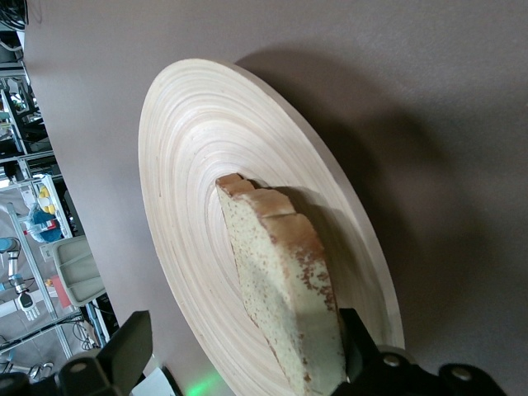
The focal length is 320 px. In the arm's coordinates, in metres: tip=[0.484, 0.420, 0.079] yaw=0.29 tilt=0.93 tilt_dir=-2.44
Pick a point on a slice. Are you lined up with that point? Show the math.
Slice: pixel (289, 300)
Where the gripper would land if lowered straight down: (267, 301)
Gap right in the image ~ 0.025 m
Gap up in the image ~ 0.024 m
Image right, in the arm's axes = (cos(yaw), sin(yaw)) = (cos(0.29), sin(0.29)) = (0.958, 0.286)
Image up, in the arm's axes = (-sin(yaw), cos(yaw)) = (-0.286, 0.958)
Move = gap right * image right + gap up * image up = 0.025 * (0.958, 0.286) + 0.024 * (-0.286, 0.958) = (0.017, 0.030) m
Target = tip + move = (0.484, 0.420) + (0.017, 0.030) = (0.501, 0.450) m
Length of the move = sqrt(0.017**2 + 0.030**2) = 0.034 m
Lined up (within 0.02 m)? 0.034 >= 0.02, so no
